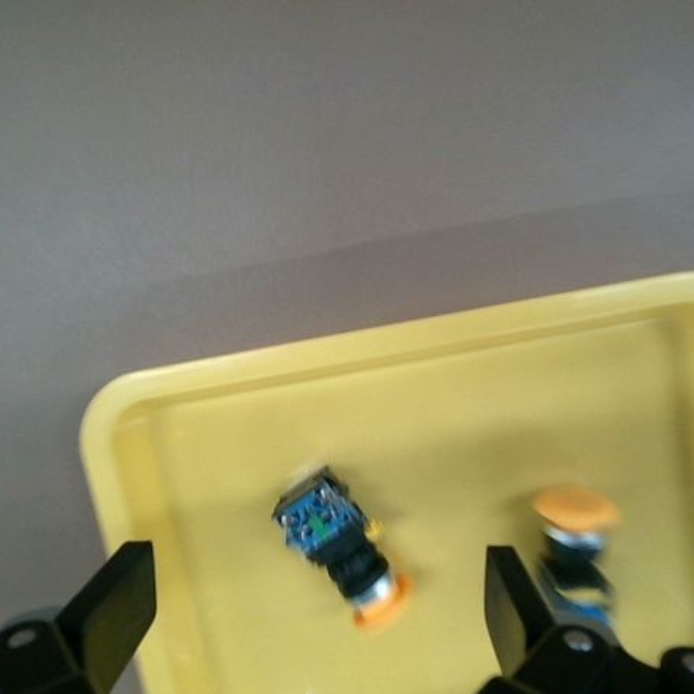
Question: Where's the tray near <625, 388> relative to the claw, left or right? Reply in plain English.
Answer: To grasp the tray near <625, 388>, the jaws have to slide right.

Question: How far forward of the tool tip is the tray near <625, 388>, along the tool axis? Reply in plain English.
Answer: The approach depth from the fingertips to the tray near <625, 388> is about 13.9 centimeters.

